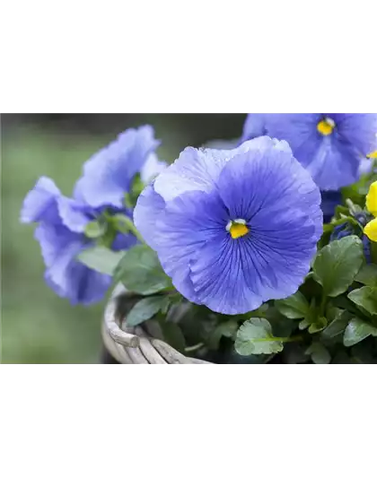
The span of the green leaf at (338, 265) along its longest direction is 3 cm.
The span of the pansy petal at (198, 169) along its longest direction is 5 cm.
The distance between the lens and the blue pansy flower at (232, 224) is 40 cm.
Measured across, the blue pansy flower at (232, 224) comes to 7 cm.
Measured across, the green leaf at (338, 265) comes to 2 cm.
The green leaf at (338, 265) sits 41 cm from the camera.
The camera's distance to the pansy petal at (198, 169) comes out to 40 cm.
